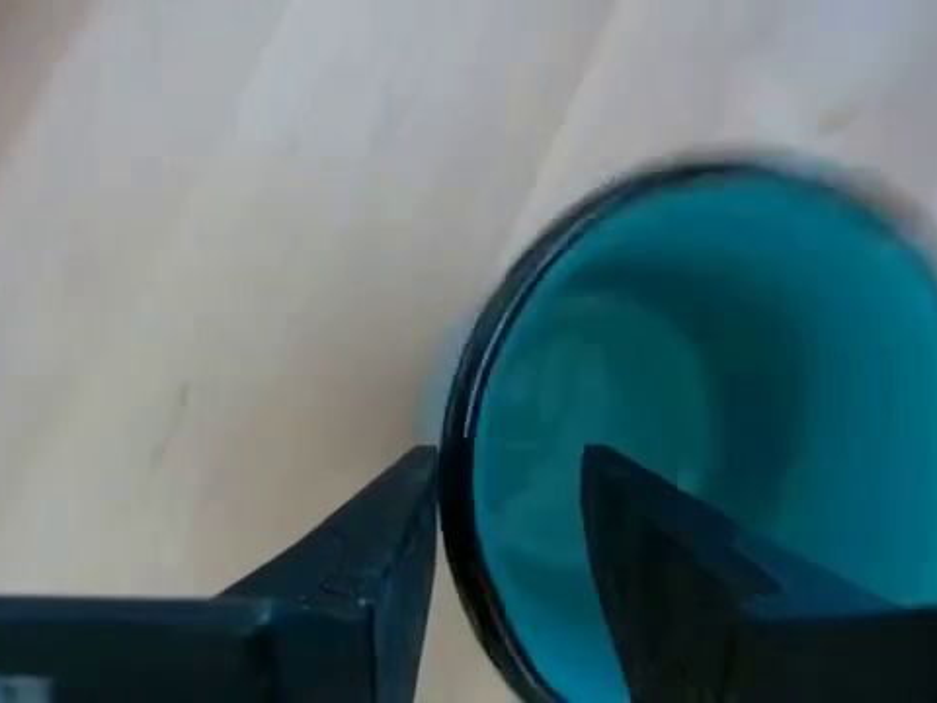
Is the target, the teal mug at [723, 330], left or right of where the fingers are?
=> right
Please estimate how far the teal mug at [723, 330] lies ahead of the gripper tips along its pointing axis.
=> about 5.8cm
